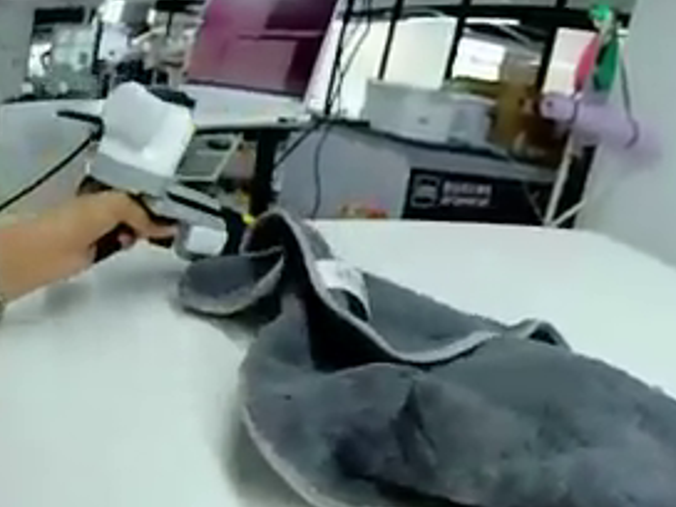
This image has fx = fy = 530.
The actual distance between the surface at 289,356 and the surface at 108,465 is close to 0.12 m.
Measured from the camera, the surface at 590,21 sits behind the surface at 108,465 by 2.98 m.
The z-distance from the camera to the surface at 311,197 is 2.91 m.
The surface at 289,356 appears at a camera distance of 0.28 m.
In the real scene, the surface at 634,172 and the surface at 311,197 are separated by 1.73 m, point to point.
